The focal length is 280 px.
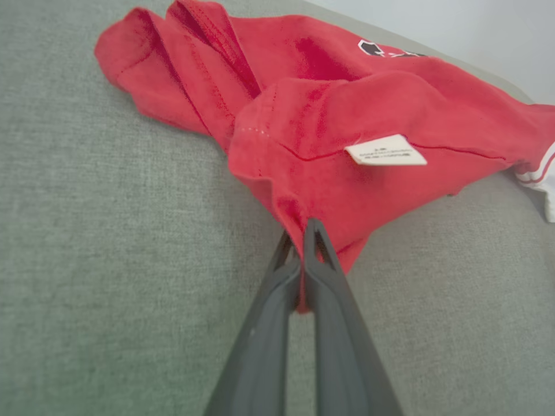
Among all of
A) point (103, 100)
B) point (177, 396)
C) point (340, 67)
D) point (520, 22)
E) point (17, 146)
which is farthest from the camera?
point (520, 22)

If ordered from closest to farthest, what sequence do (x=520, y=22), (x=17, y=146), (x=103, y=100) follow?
(x=17, y=146) < (x=103, y=100) < (x=520, y=22)

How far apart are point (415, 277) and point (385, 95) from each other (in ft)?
0.360

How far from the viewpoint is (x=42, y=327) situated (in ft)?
0.309

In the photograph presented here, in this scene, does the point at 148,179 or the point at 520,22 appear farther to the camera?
the point at 520,22

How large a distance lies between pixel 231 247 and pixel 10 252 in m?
0.078

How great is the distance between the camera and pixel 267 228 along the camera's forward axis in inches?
5.42

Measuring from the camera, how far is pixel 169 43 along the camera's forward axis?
14.3cm

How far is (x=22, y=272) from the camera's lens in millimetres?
99

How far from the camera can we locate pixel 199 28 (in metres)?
0.178

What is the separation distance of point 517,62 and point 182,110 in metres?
0.880

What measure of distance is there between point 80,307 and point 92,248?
2.2 cm

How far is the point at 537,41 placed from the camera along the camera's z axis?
0.605 m

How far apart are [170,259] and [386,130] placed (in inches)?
5.05

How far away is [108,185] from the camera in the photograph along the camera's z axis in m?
0.122

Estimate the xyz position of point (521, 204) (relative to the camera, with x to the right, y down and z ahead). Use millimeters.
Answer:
(227, -3, 239)

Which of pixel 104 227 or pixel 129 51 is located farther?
pixel 129 51

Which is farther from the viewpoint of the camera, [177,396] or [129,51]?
[129,51]

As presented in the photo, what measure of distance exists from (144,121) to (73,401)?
11.9 cm

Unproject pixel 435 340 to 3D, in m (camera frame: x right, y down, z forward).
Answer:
(0.086, 0.073, 0.142)

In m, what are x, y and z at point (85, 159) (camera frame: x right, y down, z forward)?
(-0.082, -0.021, 0.124)

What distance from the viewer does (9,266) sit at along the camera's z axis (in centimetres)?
9.9

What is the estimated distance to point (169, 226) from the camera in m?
0.122
